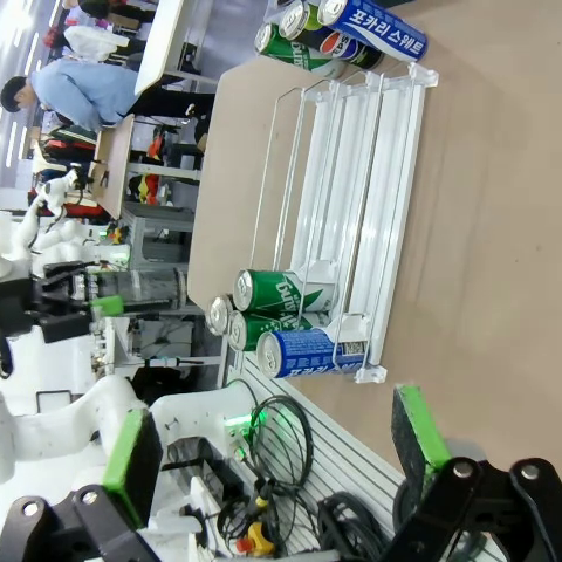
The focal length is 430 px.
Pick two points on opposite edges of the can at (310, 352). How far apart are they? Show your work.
Real size ≈ 13.1 cm
Endpoints: (257, 355), (365, 349)
Size in the image = sqrt((365 - 257)^2 + (355 - 349)^2) = 108 px
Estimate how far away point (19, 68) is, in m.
4.56
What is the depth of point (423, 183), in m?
0.47
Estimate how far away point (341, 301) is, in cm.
56.9
